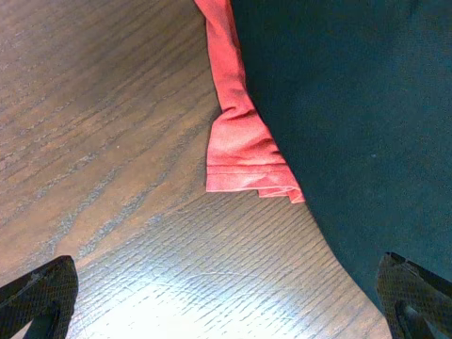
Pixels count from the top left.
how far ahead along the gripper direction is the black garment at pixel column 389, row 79 17.7 centimetres
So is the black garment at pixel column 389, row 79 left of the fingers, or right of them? Right
